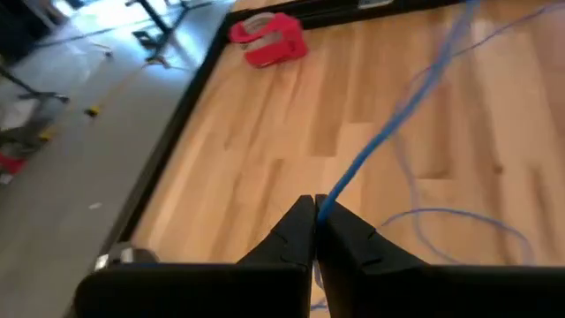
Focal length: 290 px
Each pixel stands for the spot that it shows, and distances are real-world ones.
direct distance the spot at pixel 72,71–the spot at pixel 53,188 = 1.78 metres.
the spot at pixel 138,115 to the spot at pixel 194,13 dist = 1.35 metres.
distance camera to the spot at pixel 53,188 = 2.04 metres.
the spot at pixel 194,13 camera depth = 2.89 metres.
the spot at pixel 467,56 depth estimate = 0.38 metres.
